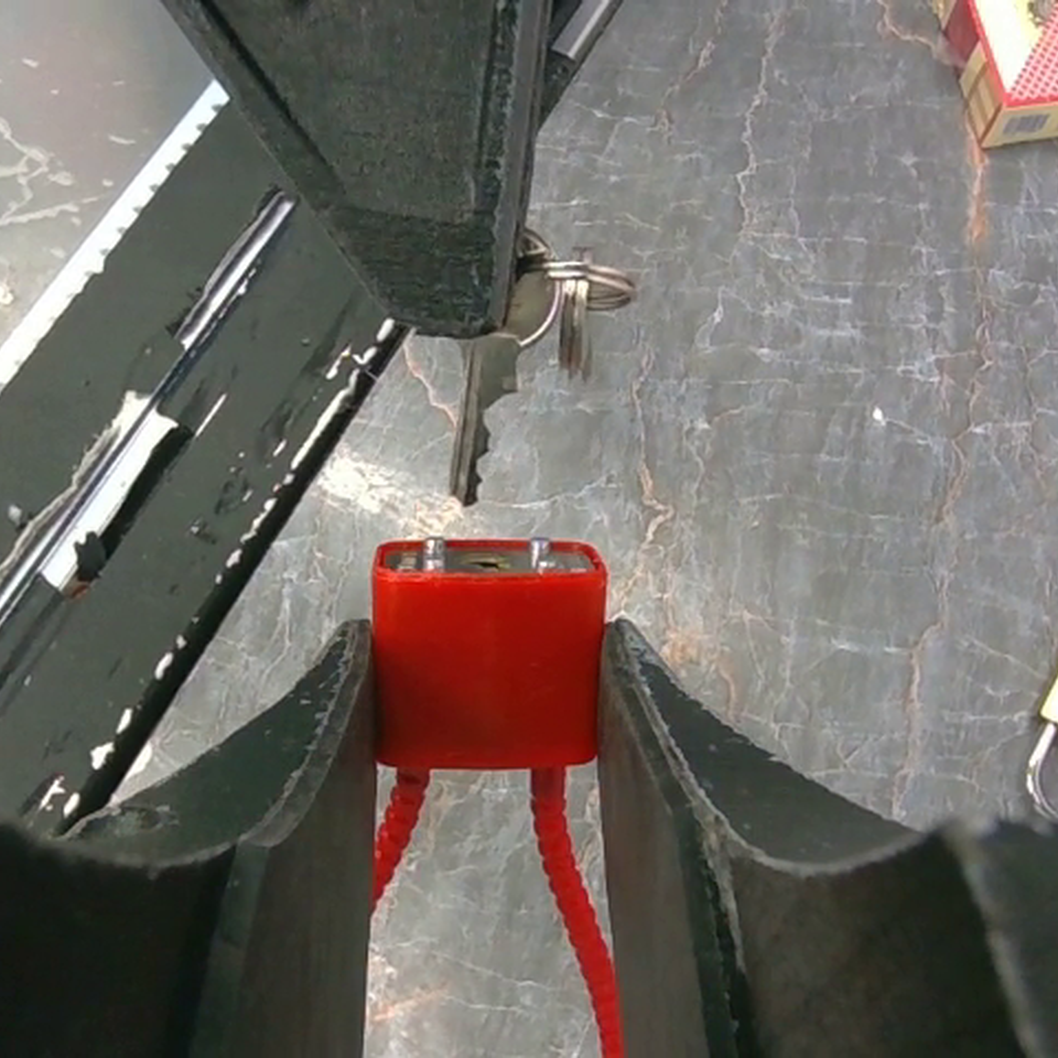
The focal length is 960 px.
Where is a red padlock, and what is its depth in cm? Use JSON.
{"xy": [486, 605], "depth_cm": 13.2}
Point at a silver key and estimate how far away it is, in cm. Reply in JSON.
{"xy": [492, 351], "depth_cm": 10.7}
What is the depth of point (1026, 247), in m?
0.337
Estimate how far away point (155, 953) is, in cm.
5.0
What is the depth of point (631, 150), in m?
0.364
